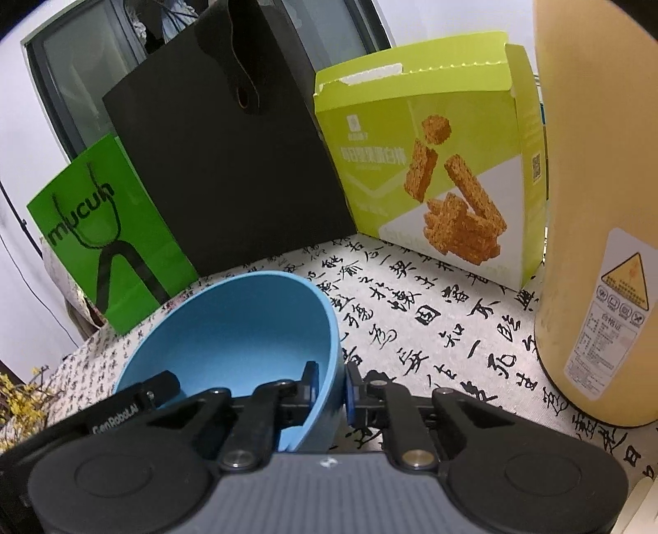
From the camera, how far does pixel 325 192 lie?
1.149ft

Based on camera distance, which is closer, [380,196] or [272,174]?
[380,196]

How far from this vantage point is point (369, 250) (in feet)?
1.14

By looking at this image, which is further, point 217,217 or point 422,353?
point 217,217

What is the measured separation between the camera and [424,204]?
0.25 metres

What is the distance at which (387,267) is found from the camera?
12.24 inches

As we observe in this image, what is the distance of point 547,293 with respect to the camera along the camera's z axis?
15.3 cm

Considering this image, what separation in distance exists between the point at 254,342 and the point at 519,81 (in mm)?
246

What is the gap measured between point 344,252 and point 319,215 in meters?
0.06

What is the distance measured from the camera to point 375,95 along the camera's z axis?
21.3cm

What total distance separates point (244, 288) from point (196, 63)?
11.20 inches

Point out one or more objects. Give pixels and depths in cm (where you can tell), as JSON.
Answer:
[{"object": "lime snack box", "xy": [432, 164], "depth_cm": 21.7}, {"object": "label", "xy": [608, 325]}]

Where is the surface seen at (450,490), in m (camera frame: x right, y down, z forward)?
(0.022, 0.036, 0.045)

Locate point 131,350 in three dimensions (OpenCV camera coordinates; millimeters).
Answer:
(-300, 81, 386)

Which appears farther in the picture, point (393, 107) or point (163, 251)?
point (163, 251)

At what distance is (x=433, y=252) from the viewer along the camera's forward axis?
0.28 metres

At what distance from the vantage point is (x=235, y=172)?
34.1 cm

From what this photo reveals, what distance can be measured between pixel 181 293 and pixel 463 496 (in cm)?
48.7
